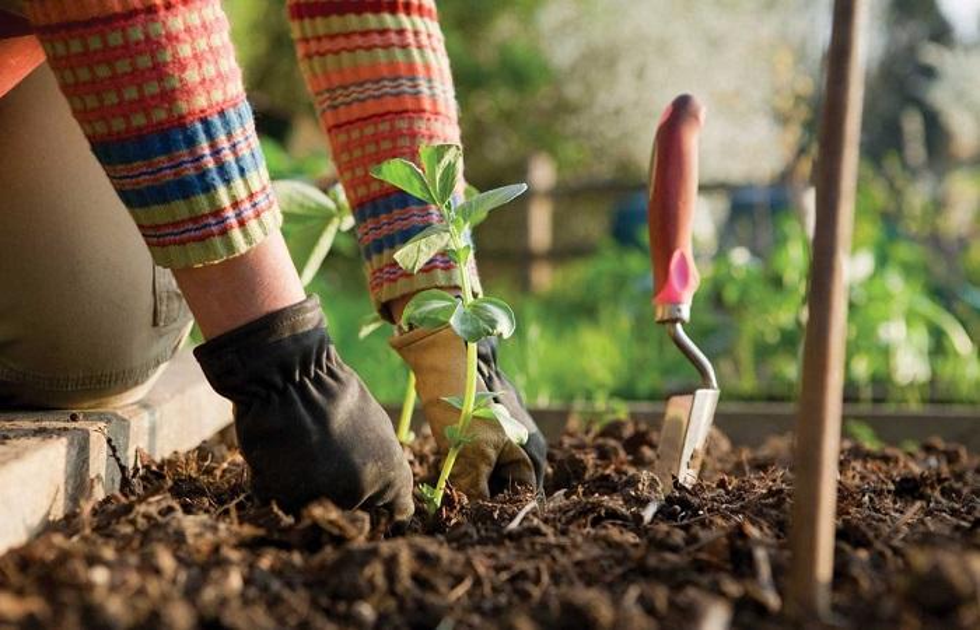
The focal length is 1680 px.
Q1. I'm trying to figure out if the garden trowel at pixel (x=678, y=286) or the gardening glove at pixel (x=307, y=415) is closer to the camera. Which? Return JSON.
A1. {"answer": "gardening glove"}

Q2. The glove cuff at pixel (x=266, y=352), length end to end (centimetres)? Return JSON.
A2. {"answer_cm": 8.0}

